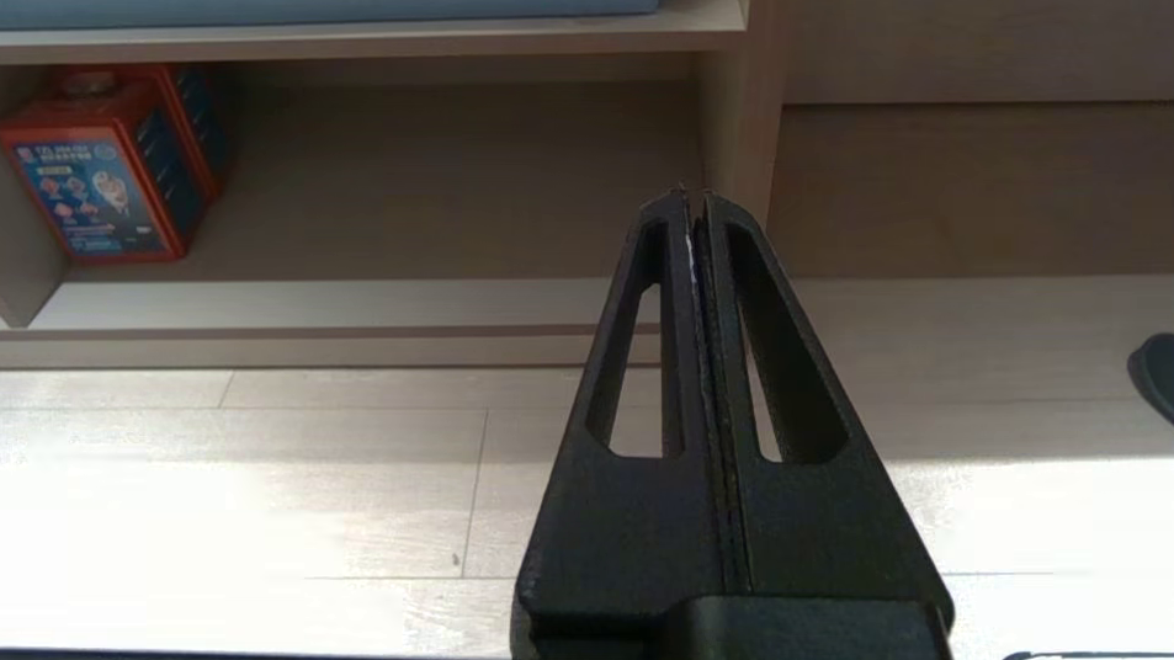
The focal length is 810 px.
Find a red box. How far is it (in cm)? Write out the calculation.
Location: (91, 147)
Endpoints: (72, 100), (140, 260)
Span in the image = √((140 − 72)² + (260 − 100)²) = 174 px
Actual span ≈ 19.5 cm
Distance = focal length × actual span / span in the image = 810 × 19.5 / 174 = 90.8 cm
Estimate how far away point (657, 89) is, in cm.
119.4
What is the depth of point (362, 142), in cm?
112.3
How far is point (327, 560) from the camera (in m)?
0.773
